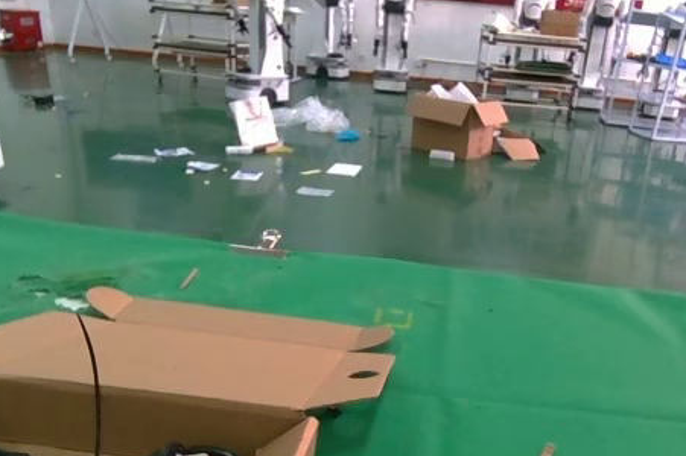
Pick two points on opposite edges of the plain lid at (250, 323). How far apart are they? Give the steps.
Real size ≈ 29.2 cm
Opposite edges: (89, 301), (385, 343)
Apparent size = √((385 − 89)² + (343 − 301)²) = 299 px
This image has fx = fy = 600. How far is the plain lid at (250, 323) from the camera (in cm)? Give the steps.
Distance = focal length × real size / apparent size = 600 × 29.2 / 299 = 58.6 cm
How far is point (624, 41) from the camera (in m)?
5.45
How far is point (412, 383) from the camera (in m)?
0.52
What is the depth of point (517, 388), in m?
0.53
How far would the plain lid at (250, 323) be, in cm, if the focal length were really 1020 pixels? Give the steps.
Distance = focal length × real size / apparent size = 1020 × 29.2 / 299 = 99.6 cm
